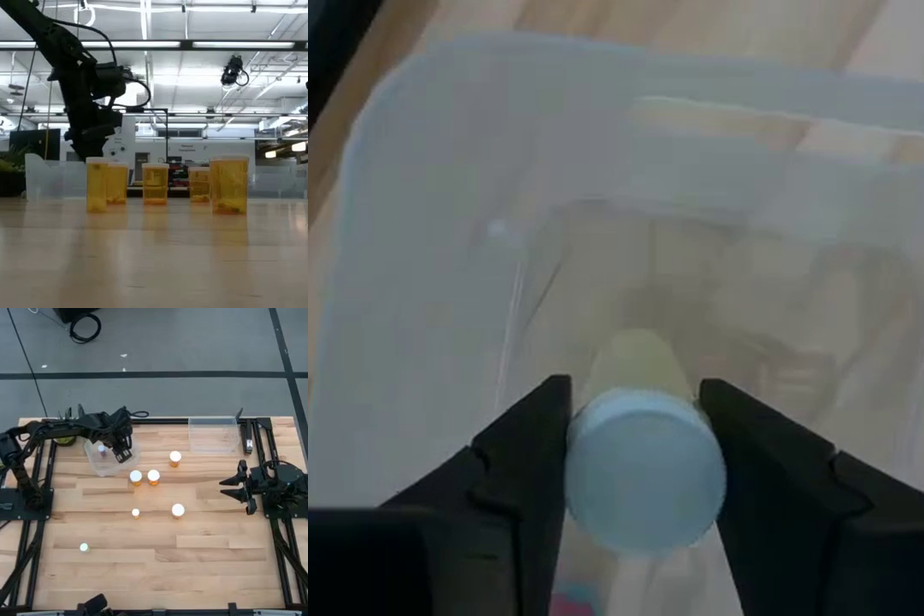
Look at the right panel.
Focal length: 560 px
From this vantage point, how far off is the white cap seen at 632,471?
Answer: Around 85 mm.
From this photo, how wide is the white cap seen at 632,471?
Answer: I'd estimate 24 mm.
